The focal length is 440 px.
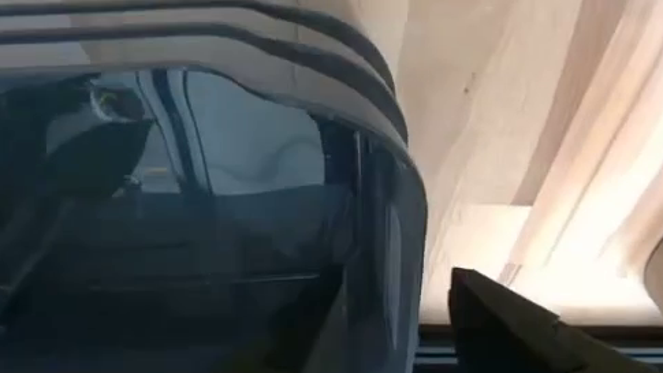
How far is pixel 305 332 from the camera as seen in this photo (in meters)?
0.07

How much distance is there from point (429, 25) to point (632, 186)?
6.50 inches

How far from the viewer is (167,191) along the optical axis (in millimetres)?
239

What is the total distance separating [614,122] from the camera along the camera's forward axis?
22.5 centimetres

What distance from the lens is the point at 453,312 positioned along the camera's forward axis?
0.10m

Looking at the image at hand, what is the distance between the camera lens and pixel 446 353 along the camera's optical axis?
0.34 metres

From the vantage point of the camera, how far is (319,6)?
0.19 metres

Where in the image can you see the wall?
(384, 230)

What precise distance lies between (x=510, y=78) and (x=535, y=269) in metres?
0.15

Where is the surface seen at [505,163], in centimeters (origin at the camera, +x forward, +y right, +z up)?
(23.9, 9.6, 1.3)

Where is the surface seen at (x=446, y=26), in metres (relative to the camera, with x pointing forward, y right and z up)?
(0.193, 0.051, 0.070)

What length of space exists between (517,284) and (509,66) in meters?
0.17

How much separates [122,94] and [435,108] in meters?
0.14

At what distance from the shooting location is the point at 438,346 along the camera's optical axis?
0.34 meters

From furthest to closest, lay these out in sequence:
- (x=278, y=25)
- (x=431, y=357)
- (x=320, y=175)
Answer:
(x=431, y=357)
(x=320, y=175)
(x=278, y=25)

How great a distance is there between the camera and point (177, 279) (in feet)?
0.85

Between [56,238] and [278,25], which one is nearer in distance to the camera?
[278,25]

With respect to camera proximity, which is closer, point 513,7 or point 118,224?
point 513,7
